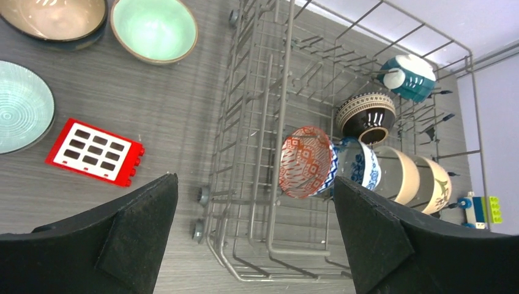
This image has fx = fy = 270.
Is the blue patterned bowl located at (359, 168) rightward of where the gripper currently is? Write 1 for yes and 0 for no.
1
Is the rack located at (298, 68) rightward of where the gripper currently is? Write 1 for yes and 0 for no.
1
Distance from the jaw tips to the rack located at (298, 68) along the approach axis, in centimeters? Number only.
39.9
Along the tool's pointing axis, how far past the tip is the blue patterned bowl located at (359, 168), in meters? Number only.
0.165
